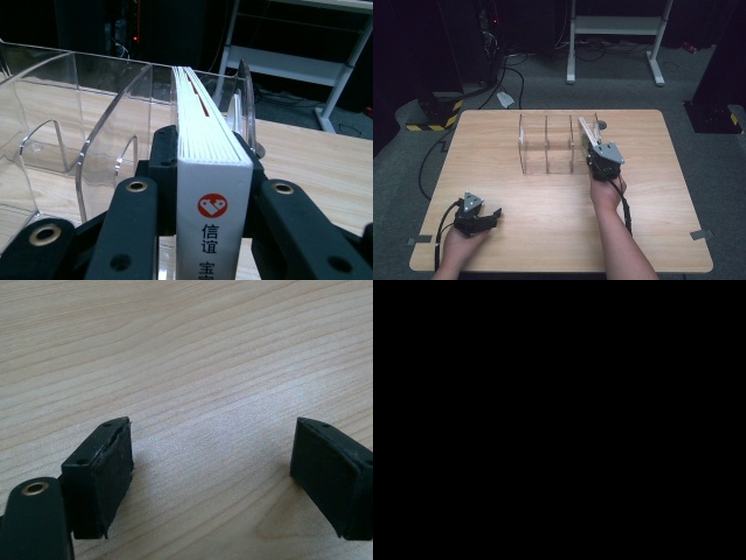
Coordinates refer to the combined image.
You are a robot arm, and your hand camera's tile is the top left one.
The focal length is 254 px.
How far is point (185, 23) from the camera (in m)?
1.486
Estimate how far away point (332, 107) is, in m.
1.633
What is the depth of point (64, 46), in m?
1.334
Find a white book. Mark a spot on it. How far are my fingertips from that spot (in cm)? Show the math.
Where the fingertips would meet: pixel (194, 155), depth ≈ 11.2 cm
White book: pixel (212, 170), depth ≈ 6.9 cm
Forward = object depth - fingertip depth = 6.9 - 11.2 = -4.3 cm
Right of the fingertips ≈ 0.2 cm
Down from the fingertips ≈ 0.2 cm
Distance = √(forward² + right² + down²) = √((-4.3)² + 0.2² + 0.2²) = 4.3 cm
